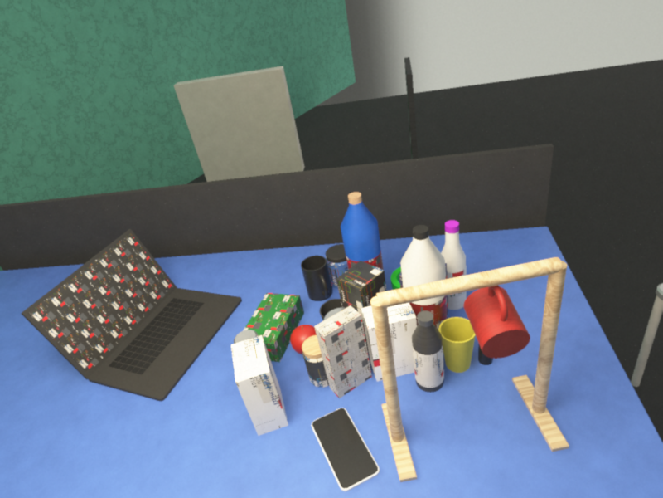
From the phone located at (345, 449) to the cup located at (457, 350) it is 29.3 cm.
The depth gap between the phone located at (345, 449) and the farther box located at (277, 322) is 24.4 cm.
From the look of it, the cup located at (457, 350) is 92.4 cm from the camera.
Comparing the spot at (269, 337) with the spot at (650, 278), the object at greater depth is the spot at (650, 278).
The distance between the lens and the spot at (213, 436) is 94.1 cm.
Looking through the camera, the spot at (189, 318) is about 125.3 cm away.
